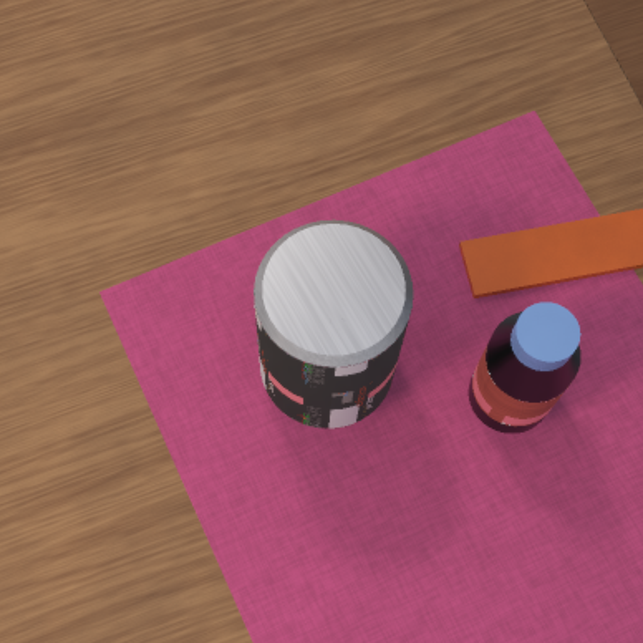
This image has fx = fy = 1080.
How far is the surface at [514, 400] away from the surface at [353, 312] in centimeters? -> 10
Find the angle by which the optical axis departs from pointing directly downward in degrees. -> 22
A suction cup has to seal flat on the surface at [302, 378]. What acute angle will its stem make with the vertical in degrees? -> 90
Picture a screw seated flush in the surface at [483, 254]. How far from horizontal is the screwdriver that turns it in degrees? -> 90
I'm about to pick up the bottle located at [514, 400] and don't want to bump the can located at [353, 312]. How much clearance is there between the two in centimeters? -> 4
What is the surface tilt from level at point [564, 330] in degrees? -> 0
